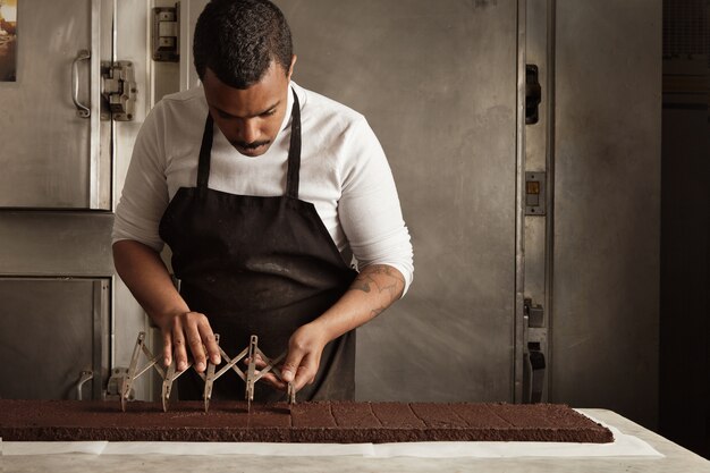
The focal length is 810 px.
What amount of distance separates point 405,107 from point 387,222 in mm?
855

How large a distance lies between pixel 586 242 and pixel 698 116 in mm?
1182

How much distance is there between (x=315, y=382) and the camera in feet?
6.84

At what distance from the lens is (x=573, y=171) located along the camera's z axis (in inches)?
118

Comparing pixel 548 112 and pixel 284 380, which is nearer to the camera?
pixel 284 380

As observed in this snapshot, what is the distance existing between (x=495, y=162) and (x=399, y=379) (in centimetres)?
82

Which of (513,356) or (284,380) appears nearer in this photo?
(284,380)

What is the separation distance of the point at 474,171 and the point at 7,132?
5.26 feet

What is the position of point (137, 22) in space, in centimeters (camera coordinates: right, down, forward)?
(-77, -76, 284)

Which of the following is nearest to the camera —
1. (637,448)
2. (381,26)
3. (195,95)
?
(637,448)

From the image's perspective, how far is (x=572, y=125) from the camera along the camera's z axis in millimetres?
3008

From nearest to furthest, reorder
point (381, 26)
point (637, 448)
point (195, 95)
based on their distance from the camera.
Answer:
point (637, 448)
point (195, 95)
point (381, 26)

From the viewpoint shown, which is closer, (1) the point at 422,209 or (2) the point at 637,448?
(2) the point at 637,448

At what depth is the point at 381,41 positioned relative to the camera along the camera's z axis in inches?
108

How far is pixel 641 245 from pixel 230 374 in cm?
175

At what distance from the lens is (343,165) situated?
6.57 ft

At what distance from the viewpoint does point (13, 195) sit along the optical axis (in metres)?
2.75

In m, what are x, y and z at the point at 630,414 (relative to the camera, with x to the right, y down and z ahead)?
(1.04, 0.68, 3.05)

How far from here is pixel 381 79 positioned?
109 inches

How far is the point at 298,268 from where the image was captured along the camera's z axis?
2.05m

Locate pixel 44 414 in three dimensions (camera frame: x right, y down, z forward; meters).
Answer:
(-0.63, 0.36, 1.62)

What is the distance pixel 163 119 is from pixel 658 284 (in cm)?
196

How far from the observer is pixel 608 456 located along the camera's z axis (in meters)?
1.46
